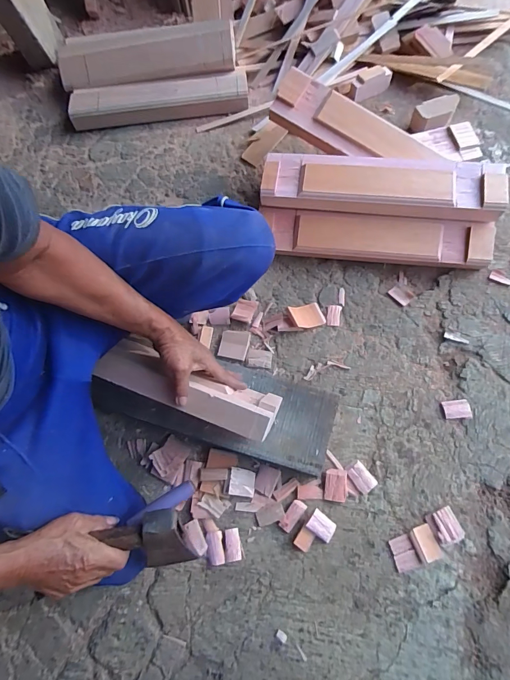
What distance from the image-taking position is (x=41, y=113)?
3.586 ft

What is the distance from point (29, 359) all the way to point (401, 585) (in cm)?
66.3

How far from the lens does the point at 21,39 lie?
1.024 meters

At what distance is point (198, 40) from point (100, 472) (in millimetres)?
1101

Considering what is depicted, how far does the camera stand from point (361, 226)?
31.66 inches

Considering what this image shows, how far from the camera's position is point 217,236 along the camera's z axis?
1.668 feet

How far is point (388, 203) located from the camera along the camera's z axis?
0.764 m

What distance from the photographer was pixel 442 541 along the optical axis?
0.616 metres

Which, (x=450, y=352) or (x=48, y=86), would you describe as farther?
(x=48, y=86)

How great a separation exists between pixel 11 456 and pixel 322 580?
0.518 metres

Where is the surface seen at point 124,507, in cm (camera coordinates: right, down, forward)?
(-20.4, 26.1, 57.4)

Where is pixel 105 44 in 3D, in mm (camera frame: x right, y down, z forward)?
(-415, -819, 1022)

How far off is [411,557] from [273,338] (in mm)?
464

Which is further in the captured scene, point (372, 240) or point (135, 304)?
point (372, 240)

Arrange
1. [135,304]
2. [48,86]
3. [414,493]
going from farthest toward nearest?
[48,86]
[414,493]
[135,304]

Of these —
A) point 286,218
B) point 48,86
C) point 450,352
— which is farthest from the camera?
point 48,86

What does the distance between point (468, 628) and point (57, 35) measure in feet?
5.677

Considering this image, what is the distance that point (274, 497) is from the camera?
669 millimetres

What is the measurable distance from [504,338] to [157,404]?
2.299 ft

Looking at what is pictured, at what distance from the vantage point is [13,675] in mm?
604

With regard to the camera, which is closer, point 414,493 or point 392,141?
point 414,493

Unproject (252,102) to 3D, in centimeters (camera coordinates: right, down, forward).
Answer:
(-0.7, -67.2, 104.1)

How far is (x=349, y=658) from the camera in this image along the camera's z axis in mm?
573
